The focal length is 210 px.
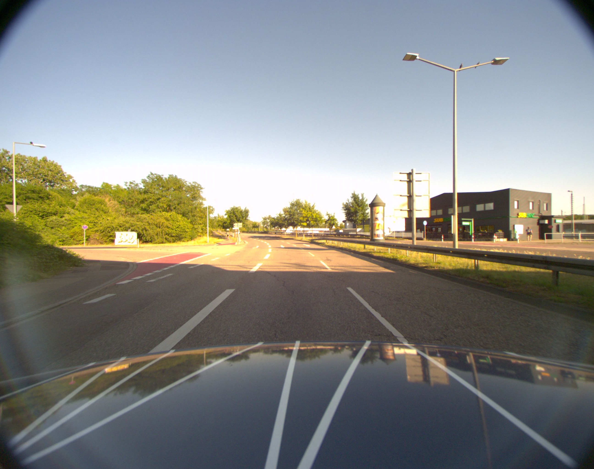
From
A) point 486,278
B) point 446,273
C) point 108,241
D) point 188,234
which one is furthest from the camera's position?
point 188,234

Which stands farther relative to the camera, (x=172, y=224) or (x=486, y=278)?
(x=172, y=224)

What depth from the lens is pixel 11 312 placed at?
4740 mm

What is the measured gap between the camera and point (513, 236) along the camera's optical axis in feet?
93.8

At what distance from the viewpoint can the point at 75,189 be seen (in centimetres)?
6193

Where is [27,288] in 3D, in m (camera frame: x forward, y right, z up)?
(6.67, -8.64, -1.67)

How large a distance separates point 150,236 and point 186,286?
34339mm

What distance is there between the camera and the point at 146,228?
33.4 meters

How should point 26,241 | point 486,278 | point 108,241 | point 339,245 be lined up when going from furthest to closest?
point 108,241 > point 339,245 > point 26,241 > point 486,278

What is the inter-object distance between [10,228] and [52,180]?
82.8 m

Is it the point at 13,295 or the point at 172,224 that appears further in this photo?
the point at 172,224

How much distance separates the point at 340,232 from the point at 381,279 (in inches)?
2026

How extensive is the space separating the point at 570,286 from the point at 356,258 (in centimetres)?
868

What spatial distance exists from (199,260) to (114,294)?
26.5 ft

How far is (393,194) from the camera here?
13.8 metres

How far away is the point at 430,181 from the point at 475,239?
24028 mm

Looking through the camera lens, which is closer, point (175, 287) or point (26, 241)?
point (175, 287)

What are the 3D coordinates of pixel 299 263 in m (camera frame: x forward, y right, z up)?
(11.65, 0.09, -1.51)

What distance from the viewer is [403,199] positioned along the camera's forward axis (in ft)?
45.6

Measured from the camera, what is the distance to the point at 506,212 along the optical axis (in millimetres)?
29513

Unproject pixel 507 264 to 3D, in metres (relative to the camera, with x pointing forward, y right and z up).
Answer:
(5.22, 5.24, -0.70)

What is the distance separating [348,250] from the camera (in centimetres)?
1752

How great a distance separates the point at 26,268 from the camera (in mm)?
7751
